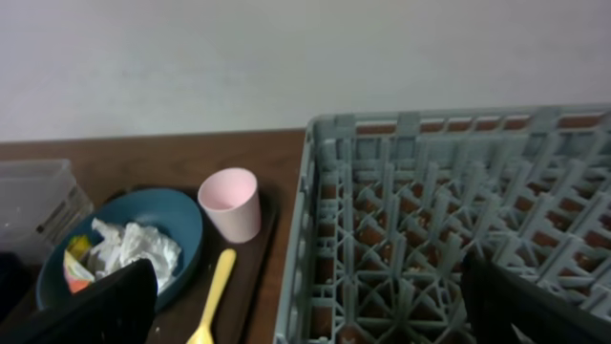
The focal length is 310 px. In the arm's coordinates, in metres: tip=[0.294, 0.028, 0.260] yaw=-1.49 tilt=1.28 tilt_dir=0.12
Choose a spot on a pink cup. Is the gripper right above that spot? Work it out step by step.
Pink cup: at (227, 196)
Where the gripper would land: below the picture
Gap right in the picture ≈ -0.134 m
Gap up in the picture ≈ 0.249 m
Picture right, in the arm's axes = (cos(yaw), sin(yaw)) = (cos(-1.49), sin(-1.49)) = (0.081, -0.997)
Picture up, in the arm's axes = (-sin(yaw), cos(yaw)) = (0.997, 0.081)
Move = gap right × picture right + gap up × picture up = -0.134 × (0.081, -0.997) + 0.249 × (0.997, 0.081) = (0.237, 0.154) m
Target = tip + move = (0.294, 0.028) + (0.237, 0.154) = (0.531, 0.182) m
Length of the move = √(0.237² + 0.154²) = 0.283 m
Lined up (within 0.02 m)? 0.283 ≥ 0.02, so no
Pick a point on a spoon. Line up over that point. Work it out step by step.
Spoon: at (221, 271)
Where the gripper would land: below the picture
Gap right in the picture ≈ -0.142 m
Gap up in the picture ≈ 0.164 m
Picture right, in the arm's axes = (cos(yaw), sin(yaw)) = (cos(-1.49), sin(-1.49)) = (0.081, -0.997)
Picture up, in the arm's axes = (-sin(yaw), cos(yaw)) = (0.997, 0.081)
Move = gap right × picture right + gap up × picture up = -0.142 × (0.081, -0.997) + 0.164 × (0.997, 0.081) = (0.152, 0.155) m
Target = tip + move = (0.294, 0.028) + (0.152, 0.155) = (0.446, 0.183) m
Length of the move = √(0.152² + 0.155²) = 0.217 m
Lined up already (within 0.02 m)? 0.217 ≥ 0.02, so no
